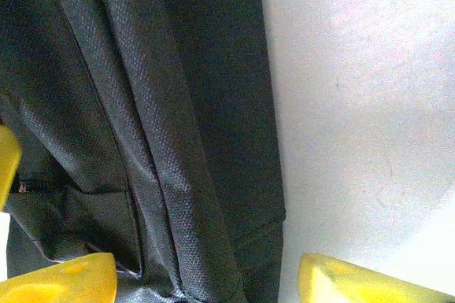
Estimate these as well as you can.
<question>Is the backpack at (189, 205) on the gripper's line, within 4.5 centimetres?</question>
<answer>Yes.</answer>
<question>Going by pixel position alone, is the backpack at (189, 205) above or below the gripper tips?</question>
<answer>Above.</answer>
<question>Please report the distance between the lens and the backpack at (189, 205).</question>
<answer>9.0 centimetres.</answer>
